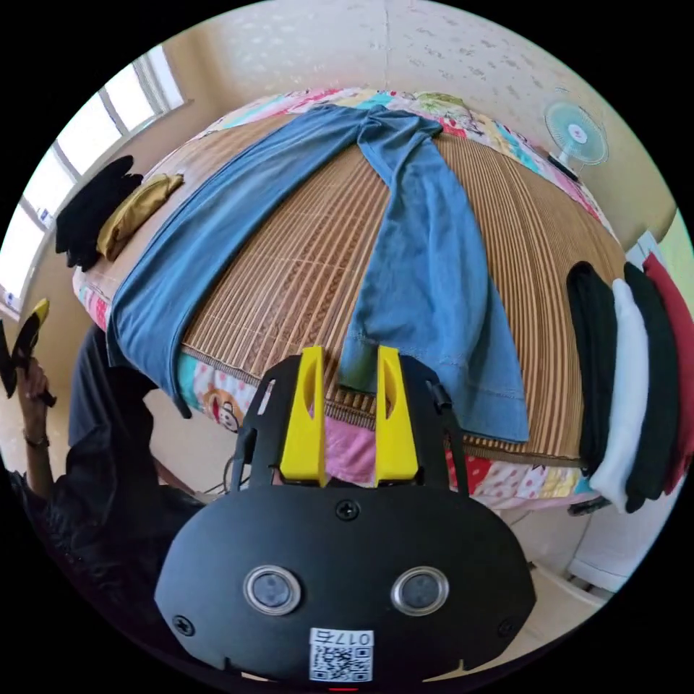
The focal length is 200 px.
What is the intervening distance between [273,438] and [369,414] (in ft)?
0.371

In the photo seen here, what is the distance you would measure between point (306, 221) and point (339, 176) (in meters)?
0.140

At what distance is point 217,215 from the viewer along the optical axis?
0.251 m

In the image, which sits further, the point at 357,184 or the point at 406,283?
the point at 357,184

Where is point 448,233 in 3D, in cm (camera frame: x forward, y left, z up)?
(21.0, -12.7, 15.3)

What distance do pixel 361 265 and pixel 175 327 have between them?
0.798 feet

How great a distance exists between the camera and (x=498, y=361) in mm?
172

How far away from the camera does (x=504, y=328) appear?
0.590 feet

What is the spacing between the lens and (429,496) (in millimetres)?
46

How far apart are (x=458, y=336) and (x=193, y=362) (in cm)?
28.7

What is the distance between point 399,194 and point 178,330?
35.6cm

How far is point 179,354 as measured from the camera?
20.2cm

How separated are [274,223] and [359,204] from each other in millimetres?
129

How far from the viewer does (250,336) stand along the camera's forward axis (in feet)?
0.668

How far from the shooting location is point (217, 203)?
258 mm

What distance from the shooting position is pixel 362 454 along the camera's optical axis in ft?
0.564

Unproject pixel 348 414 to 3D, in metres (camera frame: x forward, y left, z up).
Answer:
(0.173, 0.000, -0.052)

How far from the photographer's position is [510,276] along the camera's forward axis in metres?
0.206

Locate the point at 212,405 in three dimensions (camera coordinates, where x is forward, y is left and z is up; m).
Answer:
(0.204, 0.160, -0.060)
